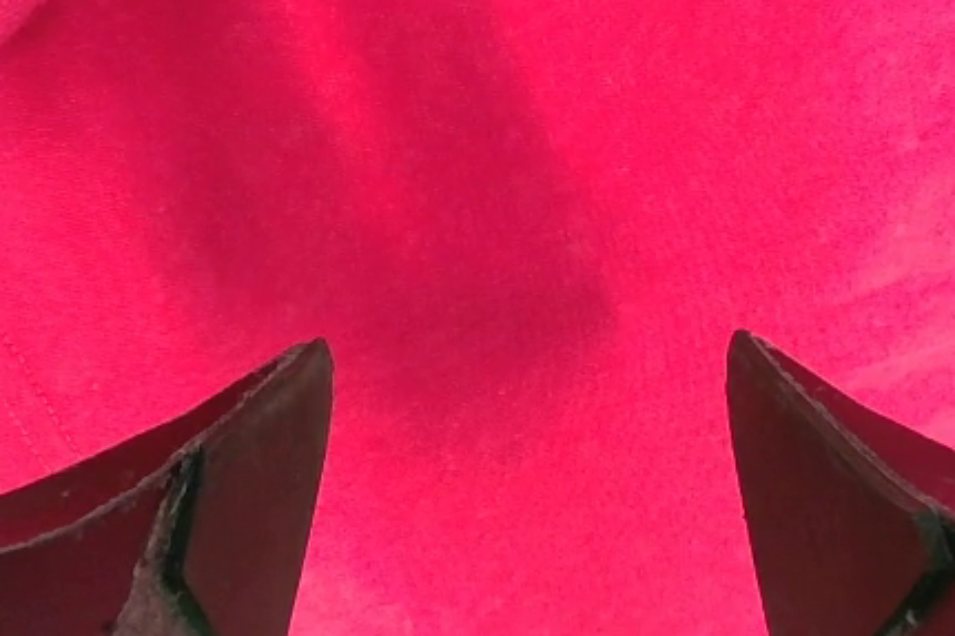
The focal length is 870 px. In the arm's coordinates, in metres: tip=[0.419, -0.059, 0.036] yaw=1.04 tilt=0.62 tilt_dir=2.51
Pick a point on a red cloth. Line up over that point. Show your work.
Red cloth: at (515, 58)
Spot straight below the gripper: (518, 316)
Offset right in the picture ≈ 0.000 m
Offset up in the picture ≈ 0.050 m
Picture right, in the arm's axes = (cos(yaw), sin(yaw)) = (cos(1.04), sin(1.04)) = (0.506, 0.862)
Picture up, in the arm's axes = (-sin(yaw), cos(yaw)) = (-0.862, 0.506)
Move = offset right · picture right + offset up · picture up = 0.000 · (0.506, 0.862) + 0.050 · (-0.862, 0.506) = (-0.043, 0.025) m
Target = tip + move = (0.419, -0.059) + (-0.043, 0.025) = (0.376, -0.034) m
Length of the move = √((-0.043)² + 0.025²) = 0.050 m
Lined up to begin with (within 0.02 m)? 0.050 ≥ 0.02, so no
